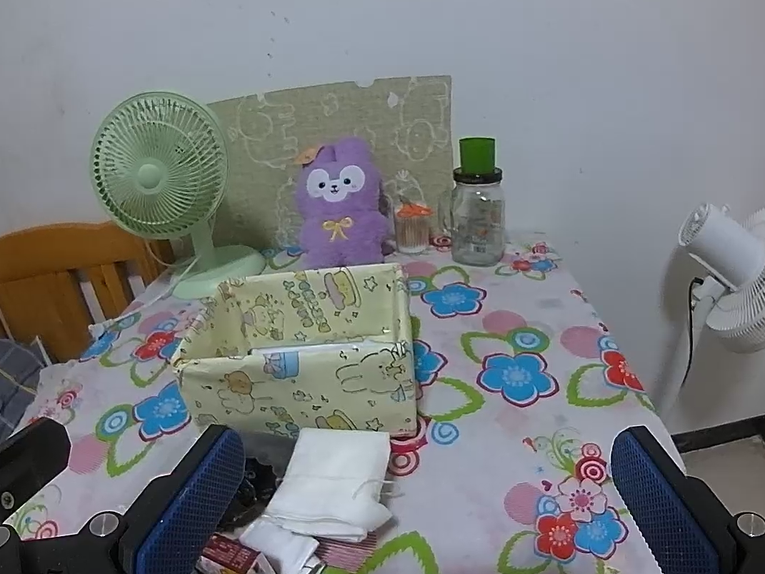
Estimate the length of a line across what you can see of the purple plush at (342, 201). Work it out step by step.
Physical size ≈ 13.2 cm
Edges: (298, 205), (382, 199)
Apparent size = √((382 − 298)² + (205 − 199)²) = 84 px
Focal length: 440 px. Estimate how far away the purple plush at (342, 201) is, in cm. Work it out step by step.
Depth = focal length × physical size ÷ apparent size = 440 × 13.2 ÷ 84 = 69.1 cm
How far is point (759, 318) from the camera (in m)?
0.563
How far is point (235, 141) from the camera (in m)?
0.686
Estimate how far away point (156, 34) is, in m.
0.570
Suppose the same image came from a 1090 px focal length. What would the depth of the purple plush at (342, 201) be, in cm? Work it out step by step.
Depth = focal length × physical size ÷ apparent size = 1090 × 13.2 ÷ 84 = 171.3 cm
